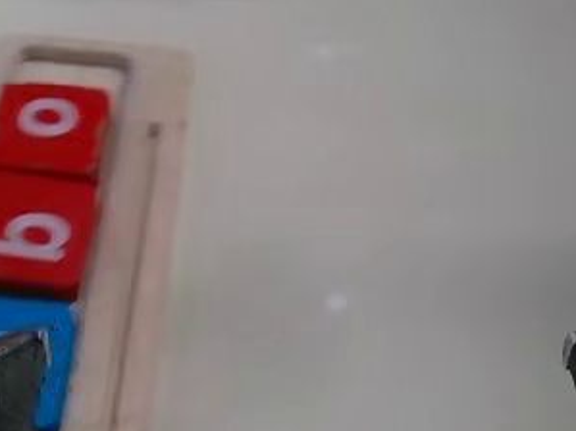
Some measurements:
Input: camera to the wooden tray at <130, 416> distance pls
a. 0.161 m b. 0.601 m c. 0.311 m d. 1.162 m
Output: a
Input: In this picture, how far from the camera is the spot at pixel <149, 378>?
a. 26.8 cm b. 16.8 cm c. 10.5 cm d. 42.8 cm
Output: b
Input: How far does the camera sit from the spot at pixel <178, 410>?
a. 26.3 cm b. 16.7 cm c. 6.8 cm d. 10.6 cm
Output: b
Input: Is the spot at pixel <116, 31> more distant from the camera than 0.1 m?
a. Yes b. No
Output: a
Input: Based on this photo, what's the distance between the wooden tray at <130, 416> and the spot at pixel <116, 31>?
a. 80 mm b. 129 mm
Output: b
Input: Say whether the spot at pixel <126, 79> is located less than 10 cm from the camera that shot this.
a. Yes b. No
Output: b
